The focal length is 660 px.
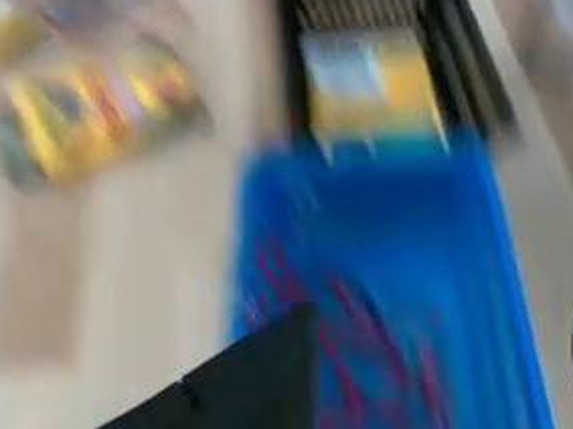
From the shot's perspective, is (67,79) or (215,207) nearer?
(215,207)

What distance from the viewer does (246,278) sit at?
0.887 ft

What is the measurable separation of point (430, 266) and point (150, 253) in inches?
5.58

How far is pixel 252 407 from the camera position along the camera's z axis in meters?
0.071

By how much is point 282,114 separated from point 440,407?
0.199m

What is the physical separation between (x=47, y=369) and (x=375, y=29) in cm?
26.9

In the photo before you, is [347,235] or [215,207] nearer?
[347,235]

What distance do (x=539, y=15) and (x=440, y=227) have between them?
20.2cm

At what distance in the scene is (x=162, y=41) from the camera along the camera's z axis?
0.448 m

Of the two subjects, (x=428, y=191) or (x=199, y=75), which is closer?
(x=428, y=191)

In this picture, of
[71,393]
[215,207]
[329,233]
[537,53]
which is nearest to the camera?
[71,393]

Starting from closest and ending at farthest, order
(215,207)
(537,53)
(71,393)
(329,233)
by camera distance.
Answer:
(71,393)
(329,233)
(215,207)
(537,53)

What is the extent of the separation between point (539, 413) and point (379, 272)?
119mm

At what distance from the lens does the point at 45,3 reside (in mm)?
484

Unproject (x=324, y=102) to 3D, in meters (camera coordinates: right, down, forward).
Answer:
(0.023, -0.065, 0.380)

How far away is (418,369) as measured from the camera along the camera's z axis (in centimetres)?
29.0

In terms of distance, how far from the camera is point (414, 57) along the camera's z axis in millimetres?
397

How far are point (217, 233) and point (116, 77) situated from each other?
0.129 m

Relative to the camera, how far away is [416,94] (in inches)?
14.87

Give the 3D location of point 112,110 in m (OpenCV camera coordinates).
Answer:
(-0.098, -0.060, 0.398)

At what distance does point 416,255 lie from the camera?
0.326m

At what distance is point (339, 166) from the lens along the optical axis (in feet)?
0.996

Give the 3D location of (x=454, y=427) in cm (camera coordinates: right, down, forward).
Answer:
(7.1, 9.1, 27.1)
